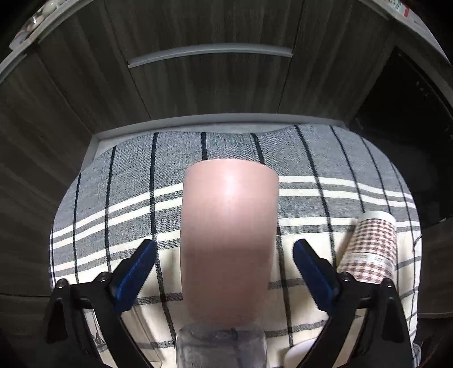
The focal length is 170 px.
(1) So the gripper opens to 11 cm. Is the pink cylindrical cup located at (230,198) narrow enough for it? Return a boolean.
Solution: True
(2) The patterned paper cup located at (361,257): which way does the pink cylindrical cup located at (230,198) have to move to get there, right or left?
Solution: Right
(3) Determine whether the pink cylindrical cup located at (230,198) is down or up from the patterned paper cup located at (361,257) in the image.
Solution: Up
